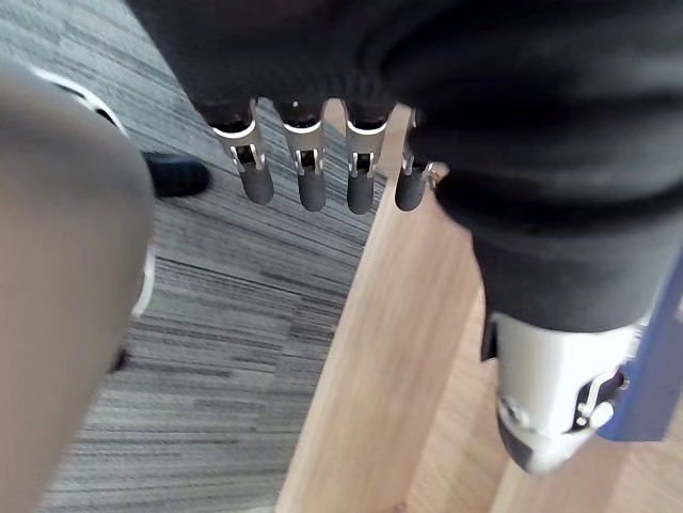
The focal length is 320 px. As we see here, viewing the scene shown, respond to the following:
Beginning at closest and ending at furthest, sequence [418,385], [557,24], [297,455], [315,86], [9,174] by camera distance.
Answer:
[557,24]
[315,86]
[9,174]
[297,455]
[418,385]

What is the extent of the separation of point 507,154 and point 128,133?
24.16 inches

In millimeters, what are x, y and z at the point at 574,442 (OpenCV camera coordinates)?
(47, 37, 68)

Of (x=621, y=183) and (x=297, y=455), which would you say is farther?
(x=297, y=455)

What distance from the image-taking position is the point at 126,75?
19.17 inches

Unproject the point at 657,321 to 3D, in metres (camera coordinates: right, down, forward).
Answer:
(0.379, 0.069, 0.401)

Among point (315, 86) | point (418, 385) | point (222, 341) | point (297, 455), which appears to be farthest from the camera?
point (418, 385)

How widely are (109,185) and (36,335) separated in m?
0.070

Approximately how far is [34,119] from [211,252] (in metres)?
0.497

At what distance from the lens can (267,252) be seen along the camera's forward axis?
64.0 centimetres

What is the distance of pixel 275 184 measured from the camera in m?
0.625

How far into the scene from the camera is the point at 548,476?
15.53 inches

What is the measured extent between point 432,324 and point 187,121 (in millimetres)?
663

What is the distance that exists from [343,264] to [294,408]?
0.345 m

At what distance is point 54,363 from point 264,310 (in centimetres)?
51.3

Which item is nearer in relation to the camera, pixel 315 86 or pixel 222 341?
pixel 315 86

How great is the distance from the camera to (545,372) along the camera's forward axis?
6.0 cm

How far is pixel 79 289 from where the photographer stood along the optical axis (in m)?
0.144

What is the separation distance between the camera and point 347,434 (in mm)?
738

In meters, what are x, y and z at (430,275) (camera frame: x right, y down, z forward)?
(0.188, 0.023, 0.770)

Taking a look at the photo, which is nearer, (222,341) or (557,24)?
(557,24)

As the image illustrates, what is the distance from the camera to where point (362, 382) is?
2.409 ft

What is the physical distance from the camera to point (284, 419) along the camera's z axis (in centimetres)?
72.8
